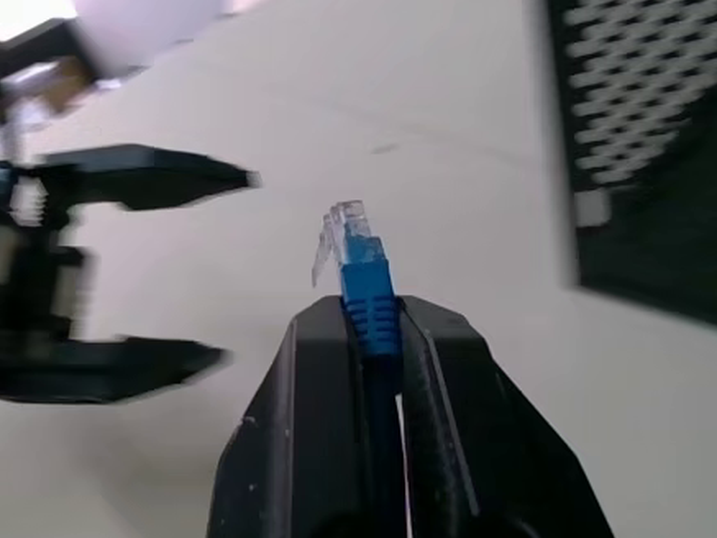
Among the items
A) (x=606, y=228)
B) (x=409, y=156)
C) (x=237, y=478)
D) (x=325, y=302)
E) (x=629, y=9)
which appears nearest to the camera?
(x=237, y=478)

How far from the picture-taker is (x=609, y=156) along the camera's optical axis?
0.23m

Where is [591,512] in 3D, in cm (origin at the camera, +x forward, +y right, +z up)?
(6.3, 2.2, -2.3)

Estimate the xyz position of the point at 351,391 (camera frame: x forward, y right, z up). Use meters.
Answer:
(0.070, -0.001, -0.013)

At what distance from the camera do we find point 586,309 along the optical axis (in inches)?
10.68

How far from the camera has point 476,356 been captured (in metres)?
0.07

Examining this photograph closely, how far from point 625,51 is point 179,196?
0.15 meters

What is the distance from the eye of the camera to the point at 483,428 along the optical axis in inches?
2.61

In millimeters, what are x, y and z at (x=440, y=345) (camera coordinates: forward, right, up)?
(76, 9, -9)

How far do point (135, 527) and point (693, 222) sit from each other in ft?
0.74

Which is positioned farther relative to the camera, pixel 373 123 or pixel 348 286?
pixel 373 123

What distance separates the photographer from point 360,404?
0.228 ft

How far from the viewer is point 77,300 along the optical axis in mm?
216

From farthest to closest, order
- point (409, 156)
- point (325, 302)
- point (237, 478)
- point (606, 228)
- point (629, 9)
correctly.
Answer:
point (409, 156), point (606, 228), point (629, 9), point (325, 302), point (237, 478)

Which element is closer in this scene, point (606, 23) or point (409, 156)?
point (606, 23)

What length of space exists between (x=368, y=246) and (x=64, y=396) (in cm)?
13.7

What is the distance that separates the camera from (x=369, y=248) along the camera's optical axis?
0.10 m

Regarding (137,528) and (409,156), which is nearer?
(137,528)

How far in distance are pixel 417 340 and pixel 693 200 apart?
0.18 m

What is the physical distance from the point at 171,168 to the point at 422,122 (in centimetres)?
24.4

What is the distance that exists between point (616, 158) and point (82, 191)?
18.3cm

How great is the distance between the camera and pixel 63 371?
0.20m

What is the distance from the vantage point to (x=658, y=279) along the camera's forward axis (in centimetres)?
25.3
